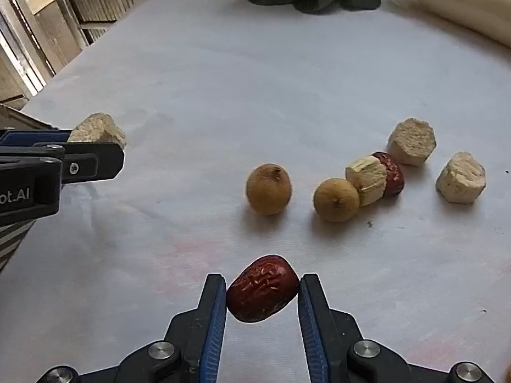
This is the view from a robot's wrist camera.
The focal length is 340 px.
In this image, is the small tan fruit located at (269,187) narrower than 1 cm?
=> no
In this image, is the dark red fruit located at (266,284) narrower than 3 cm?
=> yes
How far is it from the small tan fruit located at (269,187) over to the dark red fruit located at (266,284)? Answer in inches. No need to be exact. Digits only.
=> 3
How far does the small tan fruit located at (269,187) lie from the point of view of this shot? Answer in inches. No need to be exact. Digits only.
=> 7
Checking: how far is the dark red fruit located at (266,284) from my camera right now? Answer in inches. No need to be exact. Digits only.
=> 5
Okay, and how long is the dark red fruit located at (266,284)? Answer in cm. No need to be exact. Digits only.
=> 3
